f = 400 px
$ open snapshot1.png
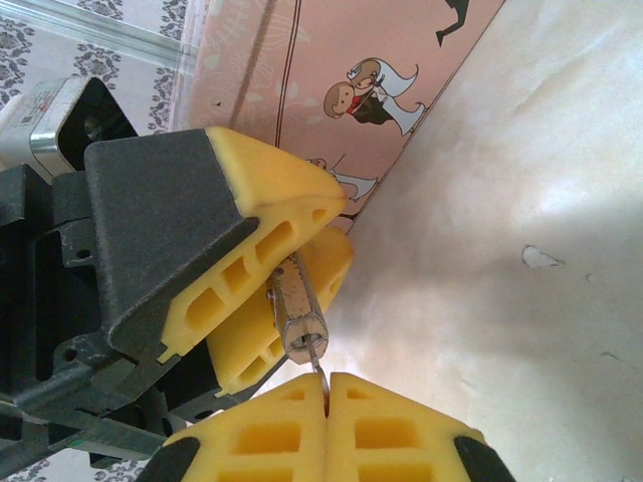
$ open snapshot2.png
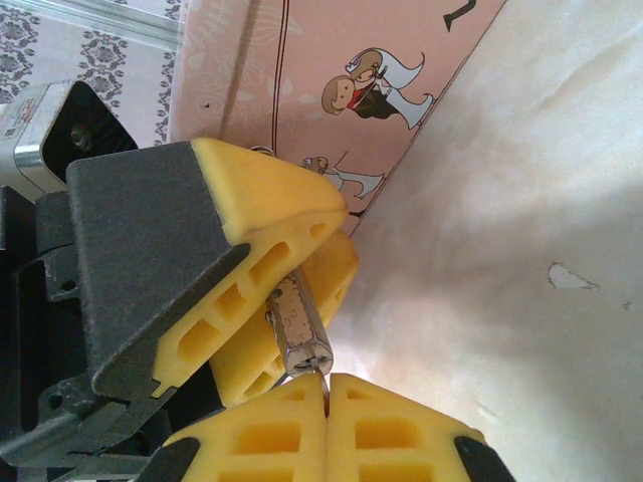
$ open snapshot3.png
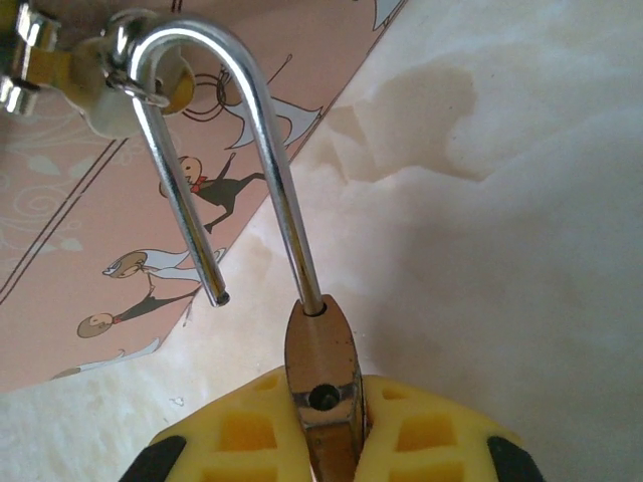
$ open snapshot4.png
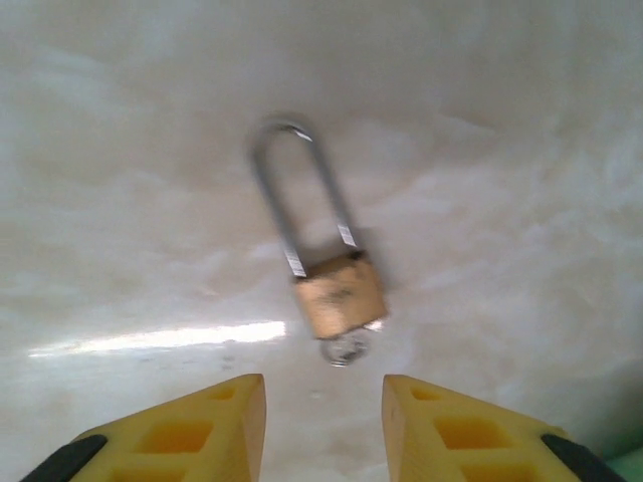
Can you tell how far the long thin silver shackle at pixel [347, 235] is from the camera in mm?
about 149 mm
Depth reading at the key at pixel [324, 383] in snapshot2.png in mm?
about 84 mm
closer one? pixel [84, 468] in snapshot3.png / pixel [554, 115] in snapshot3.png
pixel [554, 115] in snapshot3.png
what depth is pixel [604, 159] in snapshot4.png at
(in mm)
about 150 mm
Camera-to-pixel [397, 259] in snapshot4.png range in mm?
about 155 mm
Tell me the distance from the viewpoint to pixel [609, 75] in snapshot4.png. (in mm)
about 140 mm
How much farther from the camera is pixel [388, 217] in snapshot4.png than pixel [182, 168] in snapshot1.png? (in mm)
51 mm
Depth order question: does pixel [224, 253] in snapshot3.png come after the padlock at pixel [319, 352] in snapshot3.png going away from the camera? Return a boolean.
true
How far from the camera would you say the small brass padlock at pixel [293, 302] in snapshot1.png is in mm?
about 99 mm
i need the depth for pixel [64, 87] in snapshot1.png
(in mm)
about 143 mm
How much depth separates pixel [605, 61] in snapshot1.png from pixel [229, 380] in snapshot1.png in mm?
about 25 mm
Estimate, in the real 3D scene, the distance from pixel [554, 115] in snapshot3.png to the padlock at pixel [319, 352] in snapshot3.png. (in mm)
about 67 mm
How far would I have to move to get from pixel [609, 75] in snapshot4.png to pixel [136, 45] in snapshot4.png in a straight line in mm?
about 161 mm
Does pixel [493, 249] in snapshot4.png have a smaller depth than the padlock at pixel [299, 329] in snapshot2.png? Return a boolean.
false
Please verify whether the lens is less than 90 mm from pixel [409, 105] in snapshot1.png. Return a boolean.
false
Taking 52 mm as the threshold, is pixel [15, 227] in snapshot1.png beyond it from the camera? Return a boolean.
true
